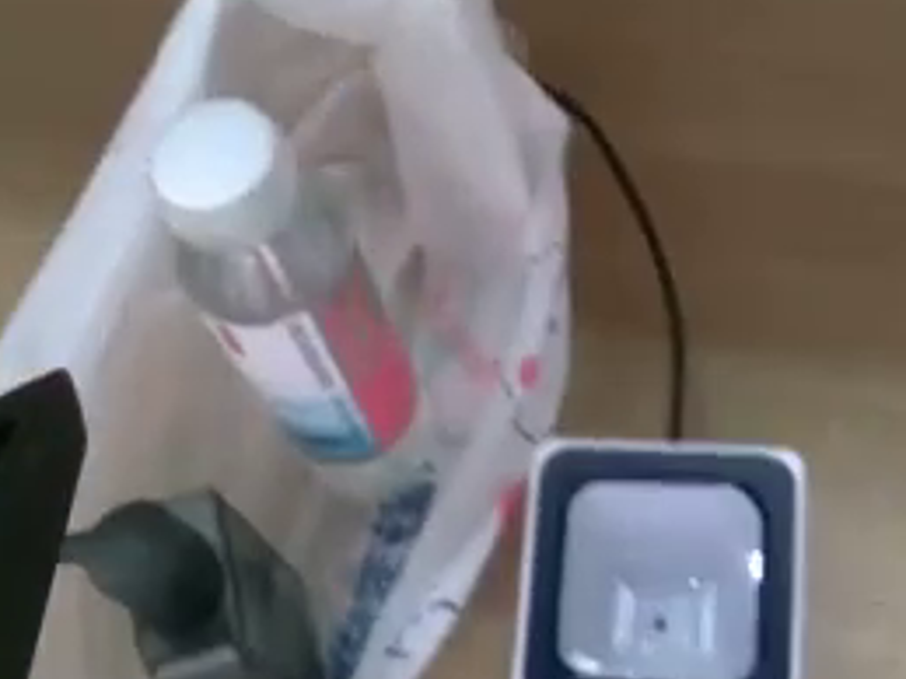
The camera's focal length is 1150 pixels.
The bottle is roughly 5.1 centimetres across.
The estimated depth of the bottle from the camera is 33.4 centimetres.
